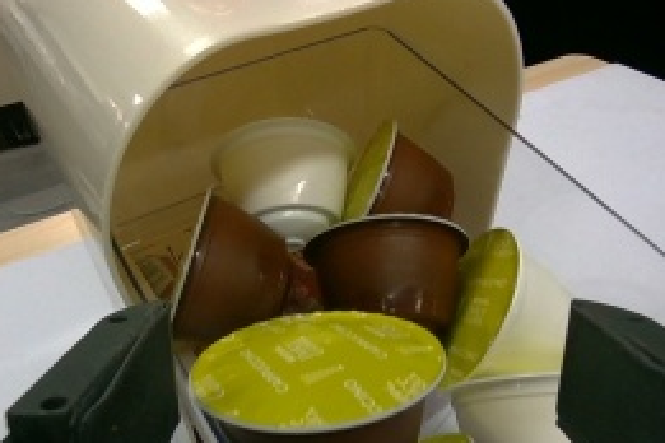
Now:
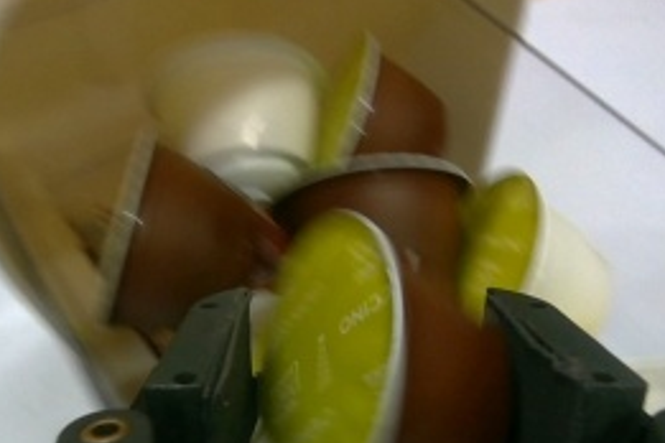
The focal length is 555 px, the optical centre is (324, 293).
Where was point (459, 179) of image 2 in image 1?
[460, 236]
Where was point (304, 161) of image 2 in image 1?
[335, 216]
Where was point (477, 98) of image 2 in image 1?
[481, 175]
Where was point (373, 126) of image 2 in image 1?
[388, 189]
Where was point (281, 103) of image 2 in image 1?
[320, 171]
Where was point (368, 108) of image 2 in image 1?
[385, 174]
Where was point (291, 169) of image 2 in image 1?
[324, 222]
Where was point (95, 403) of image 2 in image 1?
hidden
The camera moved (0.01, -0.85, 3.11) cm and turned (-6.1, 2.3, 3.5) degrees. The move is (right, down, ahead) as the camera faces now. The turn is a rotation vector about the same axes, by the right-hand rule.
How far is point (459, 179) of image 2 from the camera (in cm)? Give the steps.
Same point in image 1: (460, 236)
Lens distortion: small
Without the rotation = (460, 236) rotated by (6.1, -2.3, -3.5) degrees = (433, 169)
Parallax in x = 433 − 459 = -26 px
Pixels from centre = 433 − 324 = 109 px
Depth = (focal length × move right − pixels from centre × move ahead) / parallax = (555 × 0.01 − 109 × 3.11) / (-26) = (5.55 − 338.99) / (-26) = -333.44 / (-26) = 12.8 cm
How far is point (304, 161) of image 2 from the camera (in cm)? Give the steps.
Same point in image 1: (335, 216)
Lens distortion: small
Without the rotation = (335, 216) rotated by (6.1, -2.3, -3.5) degrees = (306, 155)
Parallax in y = 155 − 161 = -6 px, too small to triangulate
Depth ≈ 15.0 cm
